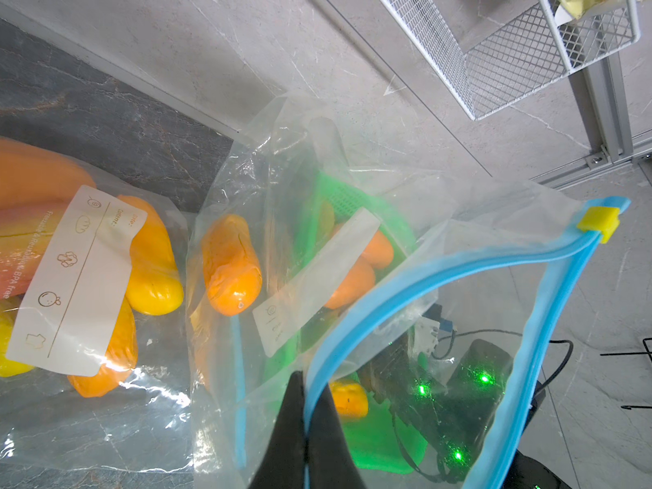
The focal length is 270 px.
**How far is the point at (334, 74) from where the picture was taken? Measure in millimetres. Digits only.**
389

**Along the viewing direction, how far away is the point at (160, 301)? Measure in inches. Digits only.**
10.2

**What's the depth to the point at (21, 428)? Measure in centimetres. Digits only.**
20.1

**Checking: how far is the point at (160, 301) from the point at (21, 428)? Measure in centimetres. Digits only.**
12.5

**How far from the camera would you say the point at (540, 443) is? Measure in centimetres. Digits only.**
59.3

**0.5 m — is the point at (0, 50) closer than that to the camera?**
yep

